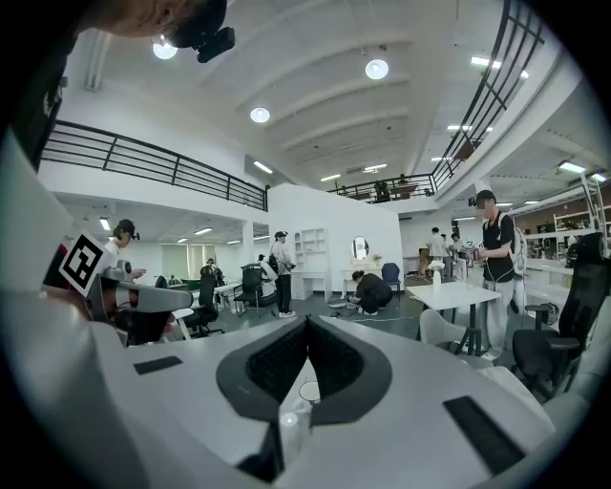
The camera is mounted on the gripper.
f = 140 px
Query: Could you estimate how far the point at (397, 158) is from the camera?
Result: roughly 6012 mm
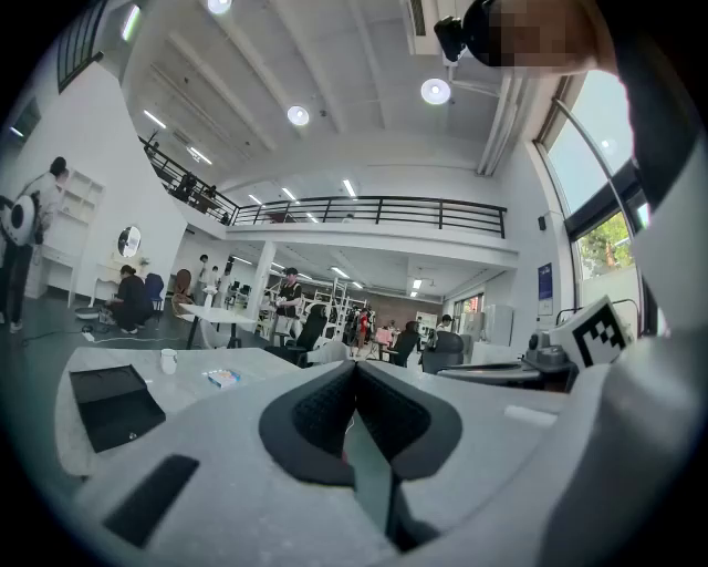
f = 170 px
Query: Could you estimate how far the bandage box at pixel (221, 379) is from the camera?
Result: roughly 599 mm
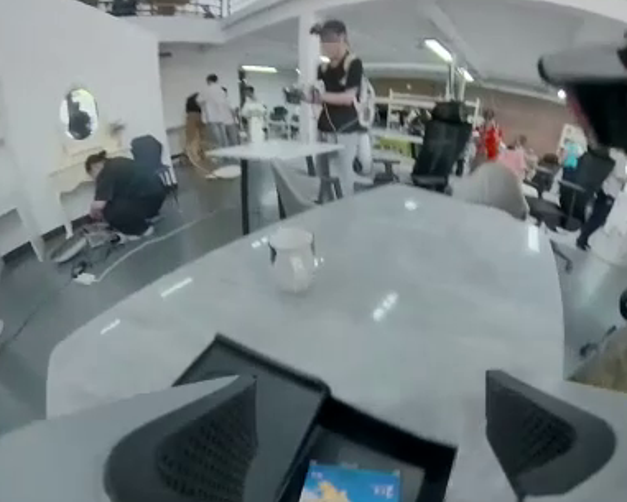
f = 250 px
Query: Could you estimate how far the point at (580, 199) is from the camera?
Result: roughly 1200 mm
